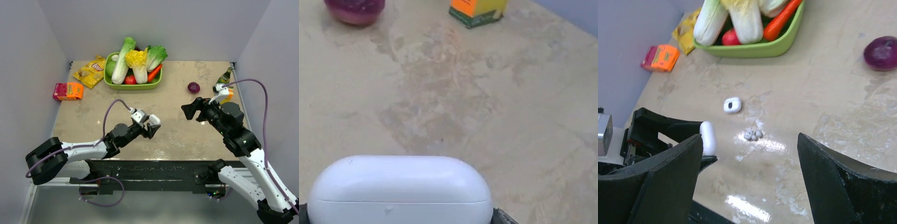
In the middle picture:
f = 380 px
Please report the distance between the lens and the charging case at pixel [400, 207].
~12.5 centimetres
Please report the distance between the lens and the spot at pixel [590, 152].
~44.2 centimetres
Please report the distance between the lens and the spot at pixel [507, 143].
~42.1 centimetres
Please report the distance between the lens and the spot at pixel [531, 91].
~49.9 centimetres
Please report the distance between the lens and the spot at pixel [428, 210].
~12.6 centimetres
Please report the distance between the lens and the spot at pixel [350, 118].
~39.2 centimetres
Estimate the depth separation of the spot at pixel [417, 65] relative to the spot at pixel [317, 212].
~35.9 centimetres
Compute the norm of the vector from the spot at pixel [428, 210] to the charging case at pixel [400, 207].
~1.0 centimetres
